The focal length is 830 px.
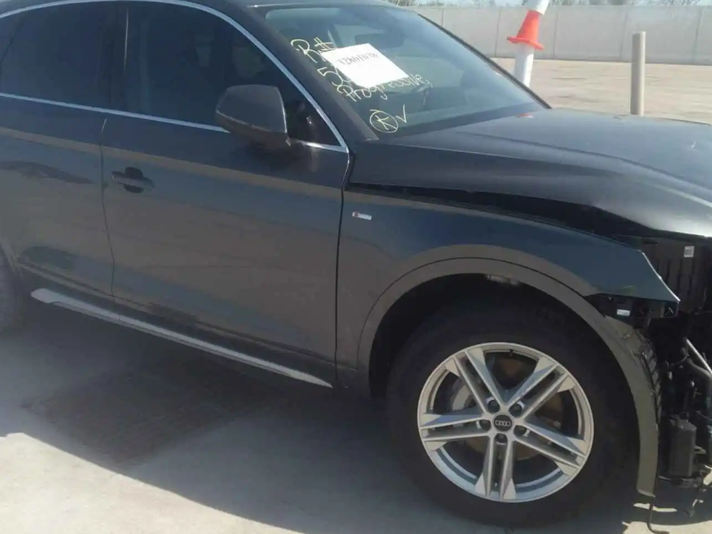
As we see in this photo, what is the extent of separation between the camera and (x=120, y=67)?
382cm

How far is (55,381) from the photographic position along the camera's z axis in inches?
168

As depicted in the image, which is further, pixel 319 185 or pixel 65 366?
pixel 65 366

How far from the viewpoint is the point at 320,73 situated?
3.25 metres

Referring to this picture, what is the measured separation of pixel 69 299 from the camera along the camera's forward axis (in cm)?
414

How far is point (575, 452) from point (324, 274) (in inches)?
43.4

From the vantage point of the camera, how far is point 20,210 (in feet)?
13.7

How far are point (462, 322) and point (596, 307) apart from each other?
0.48 m

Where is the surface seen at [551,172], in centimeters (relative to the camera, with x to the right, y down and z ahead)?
(65, -31, 273)

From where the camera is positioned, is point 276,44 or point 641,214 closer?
point 641,214

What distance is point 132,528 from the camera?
9.95ft

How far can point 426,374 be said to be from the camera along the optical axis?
2911mm

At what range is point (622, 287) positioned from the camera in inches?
98.0

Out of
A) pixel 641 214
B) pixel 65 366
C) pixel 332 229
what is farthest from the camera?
pixel 65 366

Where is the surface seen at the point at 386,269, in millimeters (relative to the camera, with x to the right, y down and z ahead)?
(108, 9, 2930)

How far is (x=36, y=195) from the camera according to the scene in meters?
4.08

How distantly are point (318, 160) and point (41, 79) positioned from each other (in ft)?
6.08

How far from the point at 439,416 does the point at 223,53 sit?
1.76 m

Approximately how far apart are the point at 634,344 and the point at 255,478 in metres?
1.63

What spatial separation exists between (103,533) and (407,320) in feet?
4.44

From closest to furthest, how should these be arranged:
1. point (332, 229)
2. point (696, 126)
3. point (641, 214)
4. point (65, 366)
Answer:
point (641, 214) → point (332, 229) → point (696, 126) → point (65, 366)

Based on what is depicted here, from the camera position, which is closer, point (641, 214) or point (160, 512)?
point (641, 214)

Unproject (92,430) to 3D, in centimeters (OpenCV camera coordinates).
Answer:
(-119, 74, 375)
